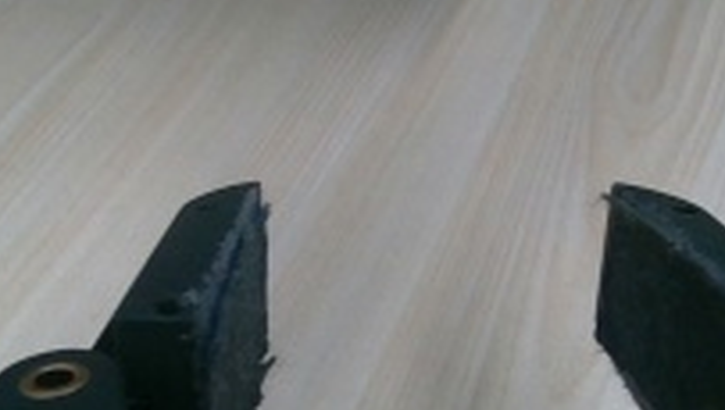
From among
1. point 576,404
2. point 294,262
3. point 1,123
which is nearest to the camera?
point 576,404

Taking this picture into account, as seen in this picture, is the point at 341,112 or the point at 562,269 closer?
the point at 562,269

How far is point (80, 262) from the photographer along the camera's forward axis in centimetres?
18.6

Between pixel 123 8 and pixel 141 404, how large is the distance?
191 millimetres

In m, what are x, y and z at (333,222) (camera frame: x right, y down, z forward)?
(-0.007, 0.004, 0.194)

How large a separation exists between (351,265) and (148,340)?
0.381 feet

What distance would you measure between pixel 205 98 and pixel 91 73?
0.115 feet

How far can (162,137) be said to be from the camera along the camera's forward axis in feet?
0.685

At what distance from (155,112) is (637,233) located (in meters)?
0.153

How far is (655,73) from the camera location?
22.5cm

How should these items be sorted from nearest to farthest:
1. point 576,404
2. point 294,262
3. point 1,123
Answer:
1. point 576,404
2. point 294,262
3. point 1,123

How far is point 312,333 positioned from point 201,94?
0.265 ft

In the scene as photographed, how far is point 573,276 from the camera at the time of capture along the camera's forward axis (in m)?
0.185

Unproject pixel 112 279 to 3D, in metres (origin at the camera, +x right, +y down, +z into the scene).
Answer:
(-0.059, 0.018, 0.184)

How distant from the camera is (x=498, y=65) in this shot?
22.6 cm

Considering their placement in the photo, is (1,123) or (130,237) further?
(1,123)

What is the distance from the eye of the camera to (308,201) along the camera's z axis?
0.197 metres

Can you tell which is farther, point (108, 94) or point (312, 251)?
point (108, 94)

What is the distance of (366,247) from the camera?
190 mm

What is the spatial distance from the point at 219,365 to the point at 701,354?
0.050 m

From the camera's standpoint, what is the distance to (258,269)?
0.102 metres

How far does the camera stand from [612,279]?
0.108 meters

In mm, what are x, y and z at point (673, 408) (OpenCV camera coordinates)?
(35, 23, 87)
